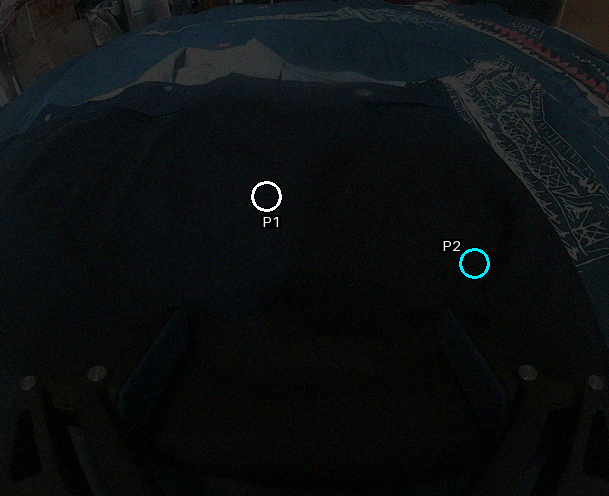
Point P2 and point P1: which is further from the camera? Point P1.
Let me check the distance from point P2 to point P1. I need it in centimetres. 10cm.
